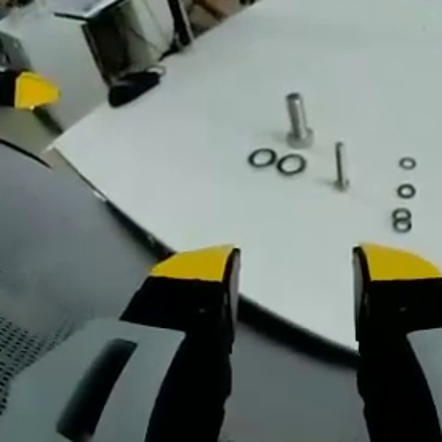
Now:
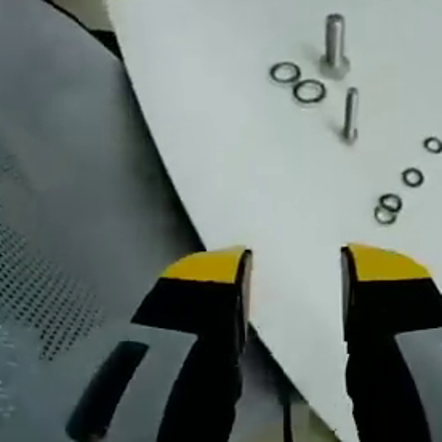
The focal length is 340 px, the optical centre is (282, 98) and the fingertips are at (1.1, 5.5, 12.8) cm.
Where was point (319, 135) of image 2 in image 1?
[314, 194]
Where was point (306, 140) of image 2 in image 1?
[303, 202]
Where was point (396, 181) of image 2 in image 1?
[394, 199]
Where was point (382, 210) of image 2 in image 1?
[398, 222]
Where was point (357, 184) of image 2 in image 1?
[362, 217]
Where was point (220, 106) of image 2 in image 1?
[219, 203]
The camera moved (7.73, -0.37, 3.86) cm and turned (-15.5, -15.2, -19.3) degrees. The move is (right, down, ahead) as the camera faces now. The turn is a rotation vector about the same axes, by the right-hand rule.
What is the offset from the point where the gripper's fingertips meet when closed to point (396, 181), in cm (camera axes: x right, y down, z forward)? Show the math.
Same point in image 1: (394, 199)
Lens distortion: large, but it has little effect on this depth
With the camera's turn undone = (394, 199) rotated by (15.5, 15.2, 19.3) degrees = (465, 160)
Shift in x = 465 - 396 = 69 px
Pixels from centre = 465 - 282 = 183 px
Depth = (focal length × move right - pixels from centre × move ahead) / shift = (340 × 7.73 - 183 × 3.86) / 69 = (2628.2 - 706.38) / 69 = 1921.82 / 69 = 27.9 cm
Right of the camera ≈ 9.9 cm
Down from the camera ≈ 7.2 cm
From the fingertips = (right, down, depth) - fingertips = (9.9, 7.2, 27.9) - (1.1, 5.5, 12.8) = (8.8, 1.7, 15.1) cm
Would closing now pinch that exact spot? no
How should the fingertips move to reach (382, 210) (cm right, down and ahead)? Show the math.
Same point in image 1: (398, 222)
Lens distortion: large, but it has little effect on this depth
With the camera's turn undone = (398, 222) rotated by (15.5, 15.2, 19.3) degrees = (459, 182)
Shift in x = 459 - 382 = 77 px
Pixels from centre = 459 - 282 = 177 px
Depth = (focal length × move right - pixels from centre × move ahead) / shift = (340 × 7.73 - 177 × 3.86) / 77 = (2628.2 - 683.22) / 77 = 1944.98 / 77 = 25.3 cm
Right of the camera ≈ 7.9 cm
Down from the camera ≈ 8.9 cm
From the fingertips = (right, down, depth) - fingertips = (7.9, 8.9, 25.3) - (1.1, 5.5, 12.8) = (6.8, 3.4, 12.5) cm
Would closing now pinch that exact spot? no
